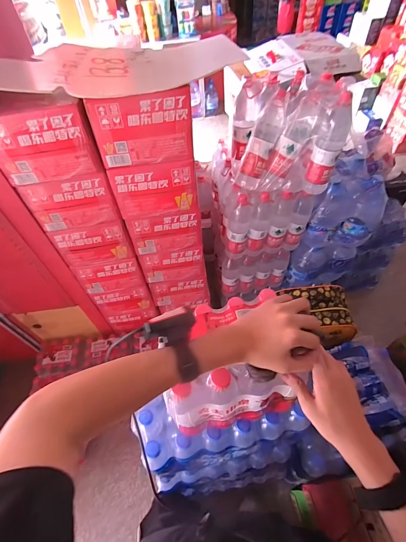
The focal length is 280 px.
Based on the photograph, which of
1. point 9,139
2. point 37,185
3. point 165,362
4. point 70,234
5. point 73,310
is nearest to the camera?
point 165,362

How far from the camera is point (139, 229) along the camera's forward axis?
1.002 metres

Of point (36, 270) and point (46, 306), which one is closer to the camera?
point (36, 270)

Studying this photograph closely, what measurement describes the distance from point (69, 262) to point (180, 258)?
43.2 centimetres

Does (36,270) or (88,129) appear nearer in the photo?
(88,129)

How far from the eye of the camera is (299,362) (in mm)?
392

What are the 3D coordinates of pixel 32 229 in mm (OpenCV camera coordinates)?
(-575, -140, 930)

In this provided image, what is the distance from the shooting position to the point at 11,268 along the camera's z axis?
1.055 metres

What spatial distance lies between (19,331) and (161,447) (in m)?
1.128

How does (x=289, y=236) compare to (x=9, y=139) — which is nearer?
(x=9, y=139)

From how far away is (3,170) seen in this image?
0.769m

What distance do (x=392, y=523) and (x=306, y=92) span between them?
1.013 metres

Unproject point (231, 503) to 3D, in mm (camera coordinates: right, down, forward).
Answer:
(115, 943, 1119)

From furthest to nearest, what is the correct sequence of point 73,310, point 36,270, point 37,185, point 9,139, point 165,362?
point 73,310, point 36,270, point 37,185, point 9,139, point 165,362

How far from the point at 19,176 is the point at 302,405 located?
2.931 feet

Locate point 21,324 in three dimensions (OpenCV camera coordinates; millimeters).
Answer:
(-867, 253, 1320)

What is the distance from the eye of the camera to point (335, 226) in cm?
121.2

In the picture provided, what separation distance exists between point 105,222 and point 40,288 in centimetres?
47.4

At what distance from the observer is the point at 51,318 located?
138.3cm

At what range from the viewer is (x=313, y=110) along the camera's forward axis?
2.910ft

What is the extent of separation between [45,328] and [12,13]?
1.264 m

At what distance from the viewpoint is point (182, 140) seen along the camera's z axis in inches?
30.72

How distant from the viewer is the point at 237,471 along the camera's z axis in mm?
749
